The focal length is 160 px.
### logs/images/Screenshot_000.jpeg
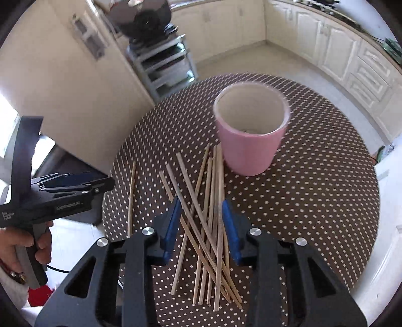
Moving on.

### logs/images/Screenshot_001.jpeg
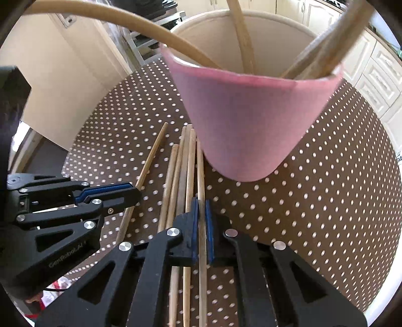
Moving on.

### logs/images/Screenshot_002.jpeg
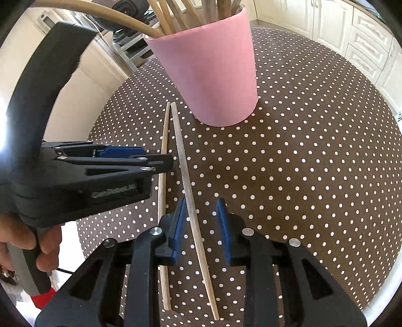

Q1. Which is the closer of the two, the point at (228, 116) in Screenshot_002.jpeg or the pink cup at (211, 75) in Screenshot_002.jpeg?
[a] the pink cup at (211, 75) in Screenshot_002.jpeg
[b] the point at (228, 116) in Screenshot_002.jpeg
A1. a

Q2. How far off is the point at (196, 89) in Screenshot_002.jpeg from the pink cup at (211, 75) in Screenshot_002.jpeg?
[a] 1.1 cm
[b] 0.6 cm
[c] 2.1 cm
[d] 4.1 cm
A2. c

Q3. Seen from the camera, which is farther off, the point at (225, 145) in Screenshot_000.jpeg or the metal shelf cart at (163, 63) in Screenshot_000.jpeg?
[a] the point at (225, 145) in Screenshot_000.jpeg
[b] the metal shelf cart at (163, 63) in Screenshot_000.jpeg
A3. b

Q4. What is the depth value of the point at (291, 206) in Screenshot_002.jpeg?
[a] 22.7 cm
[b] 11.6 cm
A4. b

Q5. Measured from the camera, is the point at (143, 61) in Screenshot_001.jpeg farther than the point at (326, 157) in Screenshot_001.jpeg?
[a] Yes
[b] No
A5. a

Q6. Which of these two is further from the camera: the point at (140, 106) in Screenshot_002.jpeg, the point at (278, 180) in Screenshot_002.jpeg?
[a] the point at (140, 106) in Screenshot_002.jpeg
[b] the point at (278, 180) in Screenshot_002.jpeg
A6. a

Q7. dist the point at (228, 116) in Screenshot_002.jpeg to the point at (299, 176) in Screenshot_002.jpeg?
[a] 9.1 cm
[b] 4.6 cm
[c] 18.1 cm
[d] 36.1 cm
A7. a

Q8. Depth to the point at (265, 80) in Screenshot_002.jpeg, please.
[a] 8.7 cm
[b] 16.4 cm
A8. b

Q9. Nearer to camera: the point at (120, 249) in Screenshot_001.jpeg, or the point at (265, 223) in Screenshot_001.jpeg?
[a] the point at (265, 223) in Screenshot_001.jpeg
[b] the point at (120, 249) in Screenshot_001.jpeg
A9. b

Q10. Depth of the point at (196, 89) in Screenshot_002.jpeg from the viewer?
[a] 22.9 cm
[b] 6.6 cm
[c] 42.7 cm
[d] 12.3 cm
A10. d

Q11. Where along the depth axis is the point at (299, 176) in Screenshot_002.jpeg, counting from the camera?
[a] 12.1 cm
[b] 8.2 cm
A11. a

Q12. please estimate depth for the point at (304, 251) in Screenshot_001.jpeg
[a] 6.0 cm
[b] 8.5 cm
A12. b

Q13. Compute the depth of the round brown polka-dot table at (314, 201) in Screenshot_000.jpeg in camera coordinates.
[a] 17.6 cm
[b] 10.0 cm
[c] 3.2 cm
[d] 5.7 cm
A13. a

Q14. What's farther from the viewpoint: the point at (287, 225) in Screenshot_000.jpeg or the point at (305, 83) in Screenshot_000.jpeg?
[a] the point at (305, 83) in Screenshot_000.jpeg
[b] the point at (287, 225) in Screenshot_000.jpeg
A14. a

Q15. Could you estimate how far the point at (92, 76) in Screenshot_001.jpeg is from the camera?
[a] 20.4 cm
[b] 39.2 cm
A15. a

